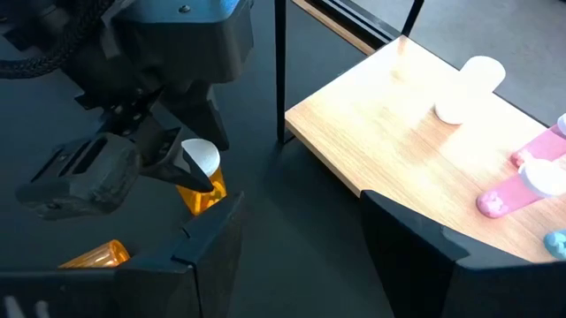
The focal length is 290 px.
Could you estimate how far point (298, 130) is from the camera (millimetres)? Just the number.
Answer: 285
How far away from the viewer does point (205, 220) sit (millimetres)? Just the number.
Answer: 81
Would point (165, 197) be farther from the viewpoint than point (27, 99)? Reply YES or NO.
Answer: NO.
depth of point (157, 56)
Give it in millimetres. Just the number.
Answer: 148
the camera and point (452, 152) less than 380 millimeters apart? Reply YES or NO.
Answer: YES.
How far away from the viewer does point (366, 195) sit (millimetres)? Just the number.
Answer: 101
